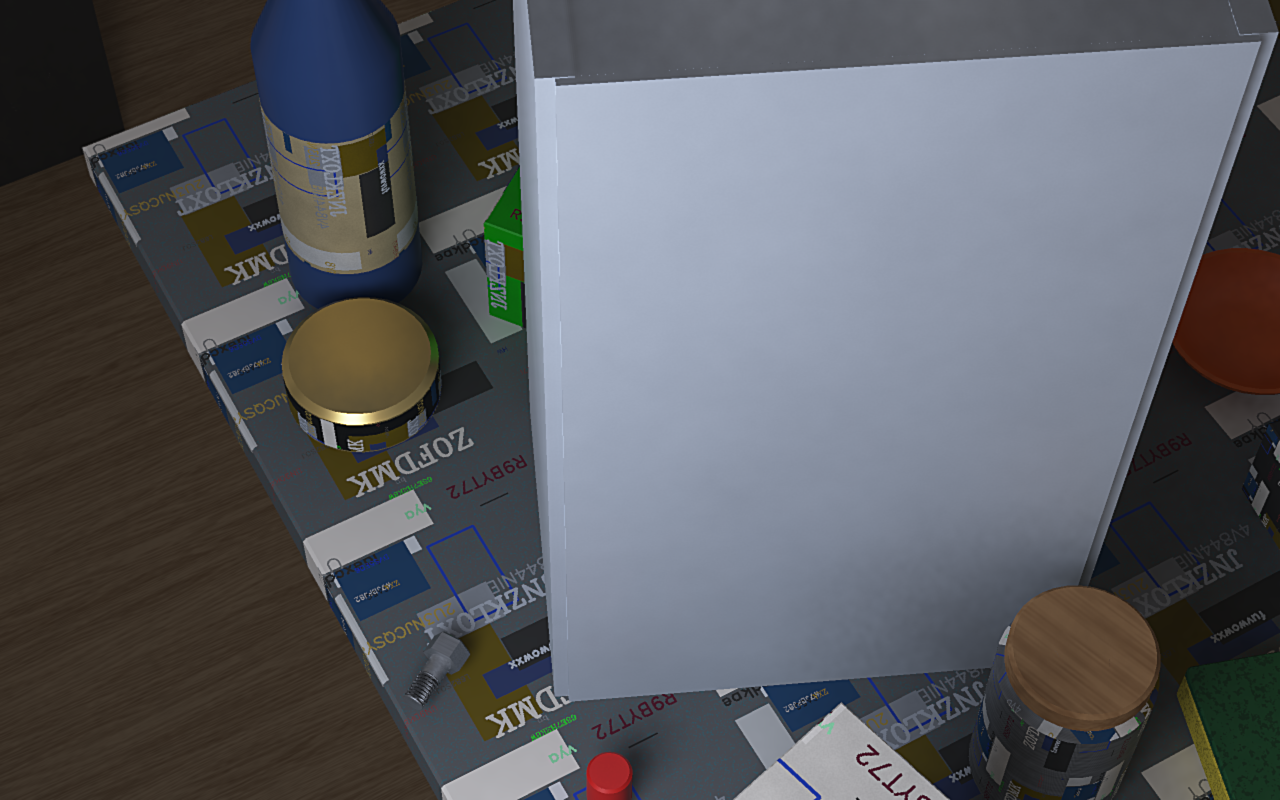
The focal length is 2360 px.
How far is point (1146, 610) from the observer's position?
1.234 m

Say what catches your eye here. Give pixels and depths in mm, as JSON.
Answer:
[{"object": "can", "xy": [362, 374], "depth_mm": 1269}, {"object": "cylinder", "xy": [609, 777], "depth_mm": 1143}]

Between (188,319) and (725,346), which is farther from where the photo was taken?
(188,319)

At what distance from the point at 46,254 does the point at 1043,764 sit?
1.457 m

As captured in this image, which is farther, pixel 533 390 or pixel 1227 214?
pixel 1227 214

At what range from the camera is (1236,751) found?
115.9 cm

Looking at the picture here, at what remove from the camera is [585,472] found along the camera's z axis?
1.022 m

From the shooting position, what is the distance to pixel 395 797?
6.500 ft

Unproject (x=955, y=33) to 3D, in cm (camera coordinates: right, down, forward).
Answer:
(11.1, -12.9, 83.3)

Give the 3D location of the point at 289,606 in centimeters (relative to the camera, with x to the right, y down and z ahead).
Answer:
(-31.0, 18.2, 208.3)

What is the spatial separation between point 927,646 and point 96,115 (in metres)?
1.396

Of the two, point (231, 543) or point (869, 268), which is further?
point (231, 543)

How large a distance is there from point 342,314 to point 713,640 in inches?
11.42

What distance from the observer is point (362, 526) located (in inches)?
49.45

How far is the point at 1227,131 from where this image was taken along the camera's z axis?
0.872 m

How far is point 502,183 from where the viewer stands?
4.563ft

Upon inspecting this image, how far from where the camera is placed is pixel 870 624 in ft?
3.813

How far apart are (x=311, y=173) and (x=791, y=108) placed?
0.455 meters
